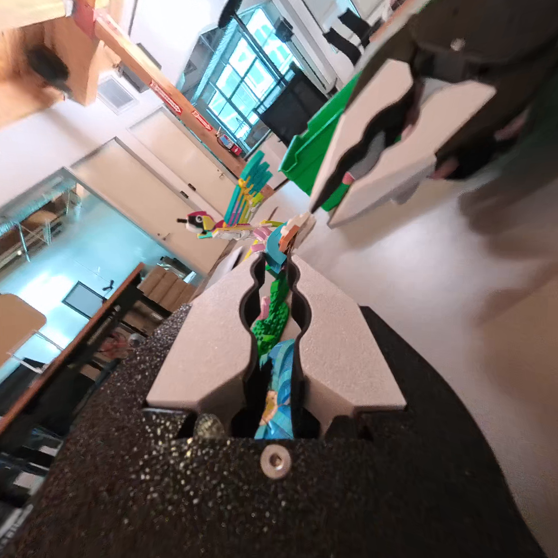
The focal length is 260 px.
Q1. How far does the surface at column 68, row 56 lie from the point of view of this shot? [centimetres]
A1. 326.0 centimetres

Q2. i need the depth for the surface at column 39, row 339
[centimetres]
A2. 286.0 centimetres

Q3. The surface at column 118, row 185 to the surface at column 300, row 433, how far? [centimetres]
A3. 470.7 centimetres

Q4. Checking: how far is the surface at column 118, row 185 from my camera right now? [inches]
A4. 153.0 inches

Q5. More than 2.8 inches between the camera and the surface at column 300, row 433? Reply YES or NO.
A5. YES

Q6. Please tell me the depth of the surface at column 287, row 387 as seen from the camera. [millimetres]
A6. 193 millimetres

